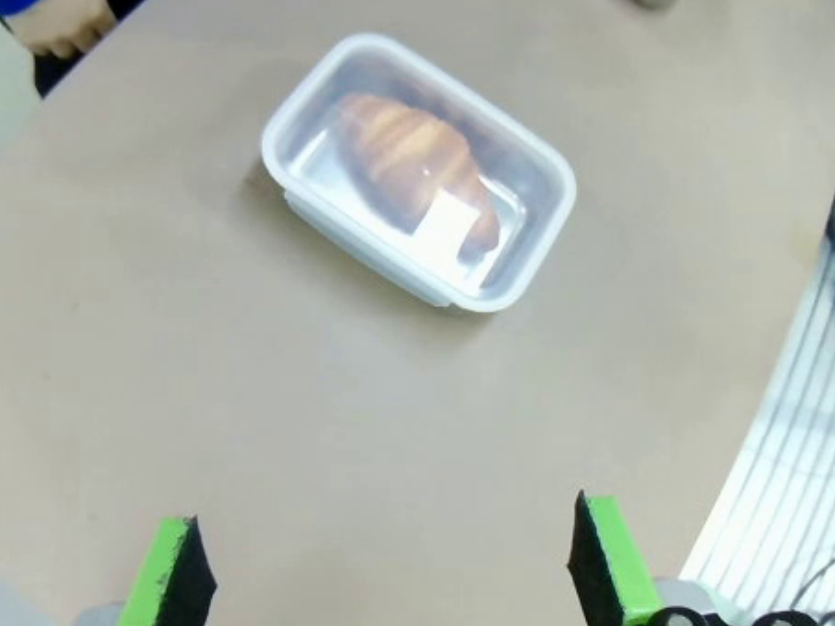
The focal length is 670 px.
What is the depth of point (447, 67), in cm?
50.5
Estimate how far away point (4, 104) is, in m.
1.360
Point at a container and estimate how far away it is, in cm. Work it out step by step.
Pixel: (388, 156)
Endpoints: (294, 91), (541, 261)
Size in pixels = sqrt((541 - 294)^2 + (261 - 91)^2) = 300 px
Actual size: about 19.5 cm
Depth = focal length * actual size / size in pixels = 670 * 19.5 / 300 = 43.5 cm
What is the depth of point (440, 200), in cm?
44.5
